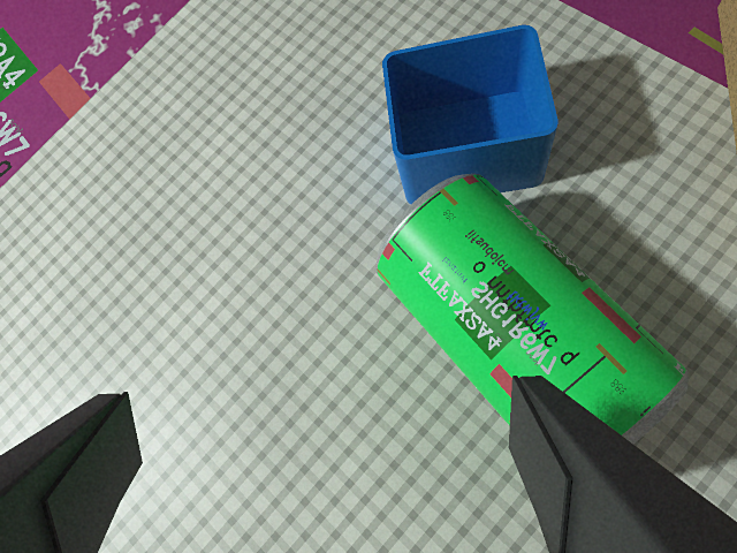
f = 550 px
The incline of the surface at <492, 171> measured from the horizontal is 90 degrees.
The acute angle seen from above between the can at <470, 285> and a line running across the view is 51 degrees.
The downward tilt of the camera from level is 70 degrees.
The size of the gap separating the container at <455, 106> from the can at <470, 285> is 0.9 cm.
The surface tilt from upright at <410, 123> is 90 degrees.
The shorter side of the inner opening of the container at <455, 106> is 5.6 cm.
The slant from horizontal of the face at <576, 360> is 3 degrees.
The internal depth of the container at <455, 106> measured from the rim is 4.9 cm.
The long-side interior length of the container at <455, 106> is 6.9 cm.
